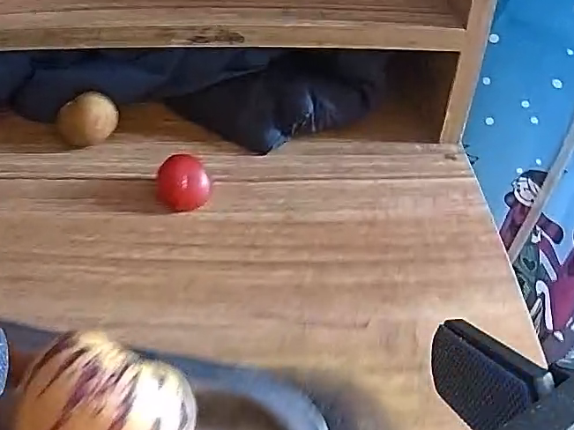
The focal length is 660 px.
Input: Should the tiny red tomato at (183,182) be slid right or left to be centred horizontally, assuming the camera doesn't move?
Output: right
Input: right or left: where does the dark blue cloth at (257,88) have to go to get to the small brown fruit at (86,119)?
Output: left
Input: Given that the shiny metal tray at (300,426) won't move, must the tiny red tomato at (183,182) go left or right to reach it?
Output: right
Input: With respect to the picture, does the shiny metal tray at (300,426) head down or up to reach the tiny red tomato at (183,182)?
Output: up
